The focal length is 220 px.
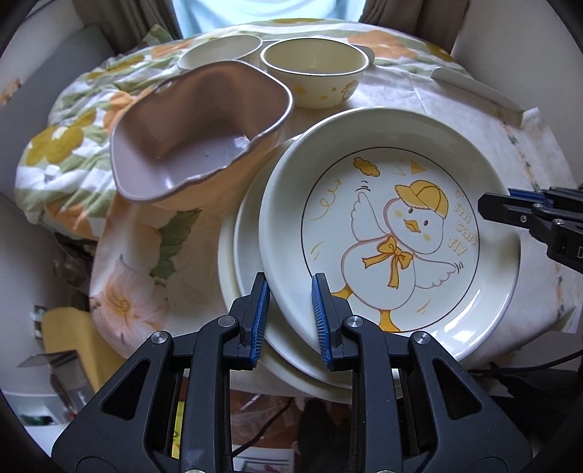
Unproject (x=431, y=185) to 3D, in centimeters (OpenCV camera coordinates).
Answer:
(10.4, -2.9, 14.3)

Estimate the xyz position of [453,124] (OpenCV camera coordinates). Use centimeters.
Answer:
(21.8, -13.5, 22.4)

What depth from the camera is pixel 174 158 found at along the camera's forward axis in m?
0.201

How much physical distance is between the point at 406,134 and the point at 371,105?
111 mm

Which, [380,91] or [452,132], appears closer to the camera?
[452,132]

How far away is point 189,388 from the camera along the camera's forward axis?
44 mm

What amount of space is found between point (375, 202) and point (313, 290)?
0.245 feet

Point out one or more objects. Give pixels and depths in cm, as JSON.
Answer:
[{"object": "cream duck plate", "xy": [394, 233], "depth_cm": 13.6}, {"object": "mauve wavy bowl", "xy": [197, 138], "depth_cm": 21.1}, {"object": "cream duck bowl", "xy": [313, 69], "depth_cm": 23.0}, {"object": "plain cream plate", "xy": [242, 237], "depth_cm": 12.7}]

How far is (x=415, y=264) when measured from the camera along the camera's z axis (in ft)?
0.418

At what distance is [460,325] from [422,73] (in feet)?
2.859

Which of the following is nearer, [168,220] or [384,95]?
[168,220]

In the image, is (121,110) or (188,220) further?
(121,110)

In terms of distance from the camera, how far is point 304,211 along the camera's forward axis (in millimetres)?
141

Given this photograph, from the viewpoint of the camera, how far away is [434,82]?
25.3 centimetres

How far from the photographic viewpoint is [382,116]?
0.470 ft

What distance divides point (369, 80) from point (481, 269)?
0.879ft

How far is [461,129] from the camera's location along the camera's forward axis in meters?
0.221

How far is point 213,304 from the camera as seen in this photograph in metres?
0.146
